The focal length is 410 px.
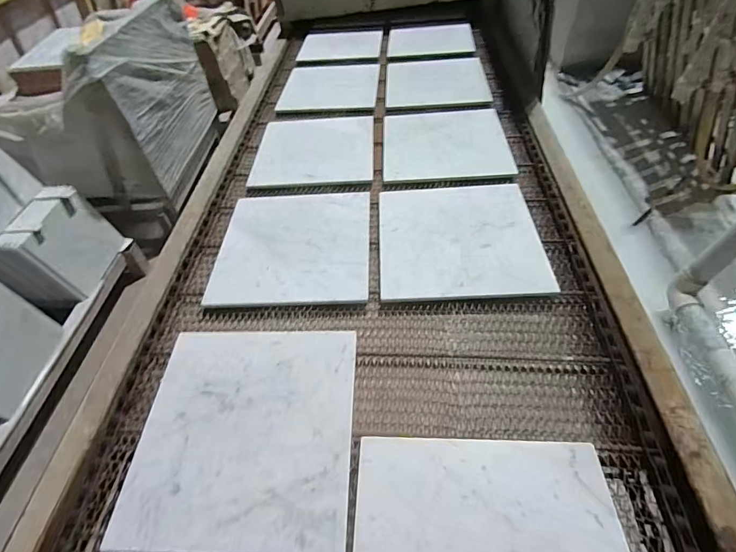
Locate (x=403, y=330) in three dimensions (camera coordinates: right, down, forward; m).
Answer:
(0.059, 0.090, 0.692)

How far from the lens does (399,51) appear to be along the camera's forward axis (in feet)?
4.617

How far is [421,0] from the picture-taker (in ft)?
5.022

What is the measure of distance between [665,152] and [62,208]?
2.625 meters

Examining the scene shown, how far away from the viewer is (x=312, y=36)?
1.483m

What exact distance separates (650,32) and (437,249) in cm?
228.4

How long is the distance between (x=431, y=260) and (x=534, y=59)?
0.739m

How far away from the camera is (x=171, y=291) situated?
0.762 meters

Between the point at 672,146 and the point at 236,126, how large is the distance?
2.130 metres

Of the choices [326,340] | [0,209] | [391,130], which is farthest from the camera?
[0,209]

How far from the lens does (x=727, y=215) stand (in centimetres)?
173.5

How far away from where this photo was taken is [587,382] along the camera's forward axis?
0.605 metres

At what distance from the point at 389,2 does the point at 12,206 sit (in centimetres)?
154.5

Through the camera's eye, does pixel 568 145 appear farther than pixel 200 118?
Yes

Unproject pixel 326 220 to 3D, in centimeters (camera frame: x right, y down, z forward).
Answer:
(-8.6, -11.6, 83.8)

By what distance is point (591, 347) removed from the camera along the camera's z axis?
25.01 inches

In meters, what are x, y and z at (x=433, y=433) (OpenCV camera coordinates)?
(0.092, 0.222, 0.590)

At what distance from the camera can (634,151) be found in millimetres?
2060

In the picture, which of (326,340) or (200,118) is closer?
(326,340)

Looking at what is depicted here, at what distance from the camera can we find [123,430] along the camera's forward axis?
1.996ft

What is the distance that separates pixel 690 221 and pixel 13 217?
2.587 m

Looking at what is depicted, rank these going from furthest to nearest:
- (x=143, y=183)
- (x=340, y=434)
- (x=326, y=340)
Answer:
(x=143, y=183) → (x=326, y=340) → (x=340, y=434)

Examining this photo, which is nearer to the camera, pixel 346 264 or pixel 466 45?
pixel 346 264
